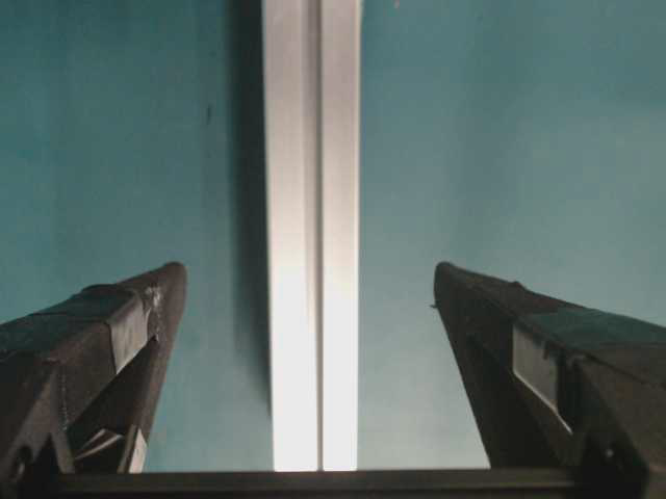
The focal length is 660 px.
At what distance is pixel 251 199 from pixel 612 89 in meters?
0.151

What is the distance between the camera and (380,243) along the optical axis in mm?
275

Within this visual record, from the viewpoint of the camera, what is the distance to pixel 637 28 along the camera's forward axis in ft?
0.854

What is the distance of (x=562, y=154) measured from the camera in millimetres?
270

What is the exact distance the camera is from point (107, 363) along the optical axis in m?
0.108

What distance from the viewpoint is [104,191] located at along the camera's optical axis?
0.263 m

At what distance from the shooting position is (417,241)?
0.902 ft

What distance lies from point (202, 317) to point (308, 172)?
8.5cm

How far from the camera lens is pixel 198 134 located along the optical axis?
260 mm

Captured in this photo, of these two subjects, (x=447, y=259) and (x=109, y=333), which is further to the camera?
(x=447, y=259)

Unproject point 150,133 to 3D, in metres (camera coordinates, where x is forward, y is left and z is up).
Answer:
(0.258, 0.067, 0.044)

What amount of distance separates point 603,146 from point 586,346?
0.655 feet

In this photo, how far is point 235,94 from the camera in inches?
10.12

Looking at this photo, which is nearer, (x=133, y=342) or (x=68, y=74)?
(x=133, y=342)

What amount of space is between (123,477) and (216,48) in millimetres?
203

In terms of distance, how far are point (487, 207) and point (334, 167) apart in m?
0.077

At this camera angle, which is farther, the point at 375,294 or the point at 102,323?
the point at 375,294

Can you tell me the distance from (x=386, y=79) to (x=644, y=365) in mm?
190

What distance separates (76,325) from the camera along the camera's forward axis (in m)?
0.104

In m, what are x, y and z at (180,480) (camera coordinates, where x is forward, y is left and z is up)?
(0.078, 0.017, -0.028)

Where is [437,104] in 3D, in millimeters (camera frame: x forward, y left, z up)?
(262, -46, 56)
